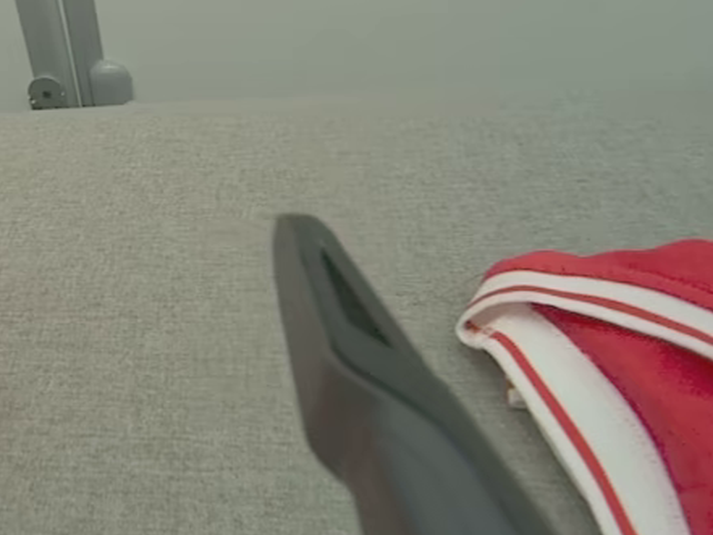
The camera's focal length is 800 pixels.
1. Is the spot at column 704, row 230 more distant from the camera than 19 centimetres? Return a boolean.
true
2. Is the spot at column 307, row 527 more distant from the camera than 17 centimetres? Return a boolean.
true
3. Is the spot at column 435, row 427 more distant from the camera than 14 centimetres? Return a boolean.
false
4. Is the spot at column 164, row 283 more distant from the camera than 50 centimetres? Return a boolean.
false
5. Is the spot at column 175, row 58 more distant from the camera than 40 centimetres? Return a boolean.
true
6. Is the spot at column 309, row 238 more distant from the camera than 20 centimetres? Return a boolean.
false
